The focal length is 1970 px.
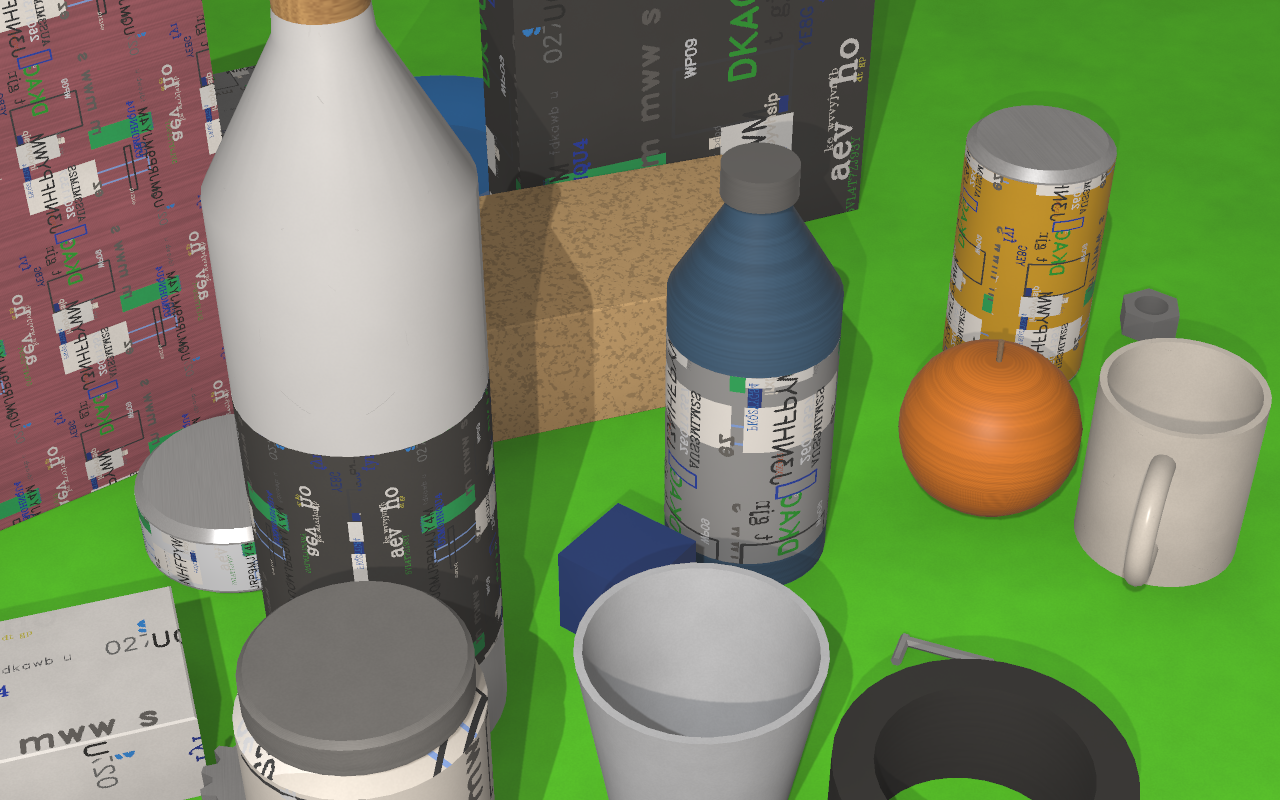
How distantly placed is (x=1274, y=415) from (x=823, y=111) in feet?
0.89

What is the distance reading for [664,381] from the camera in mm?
906

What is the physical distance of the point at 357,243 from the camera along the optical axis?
1.952 feet

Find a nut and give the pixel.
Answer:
[1149,315]

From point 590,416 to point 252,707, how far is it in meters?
0.34

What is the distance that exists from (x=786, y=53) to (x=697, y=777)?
44.2 centimetres

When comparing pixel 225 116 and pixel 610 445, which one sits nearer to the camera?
pixel 610 445

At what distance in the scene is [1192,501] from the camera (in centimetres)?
79.1

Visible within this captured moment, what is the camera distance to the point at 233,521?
0.80m

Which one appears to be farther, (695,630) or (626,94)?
(626,94)

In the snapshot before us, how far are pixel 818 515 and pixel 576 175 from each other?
244mm

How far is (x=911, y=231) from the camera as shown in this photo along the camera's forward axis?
1.04 meters

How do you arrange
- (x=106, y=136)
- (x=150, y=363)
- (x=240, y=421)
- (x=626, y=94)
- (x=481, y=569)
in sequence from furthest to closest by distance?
(x=626, y=94) → (x=150, y=363) → (x=106, y=136) → (x=481, y=569) → (x=240, y=421)

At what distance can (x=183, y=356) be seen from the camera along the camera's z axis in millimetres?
860

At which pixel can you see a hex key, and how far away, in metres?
(929, 648), 0.786 metres

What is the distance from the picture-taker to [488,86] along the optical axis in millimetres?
967

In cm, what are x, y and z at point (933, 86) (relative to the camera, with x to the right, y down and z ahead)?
(17.3, -18.5, 116.3)

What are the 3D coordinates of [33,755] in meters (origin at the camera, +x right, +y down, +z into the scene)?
(-0.213, 0.125, 0.691)

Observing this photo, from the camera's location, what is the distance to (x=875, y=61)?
46.78 inches
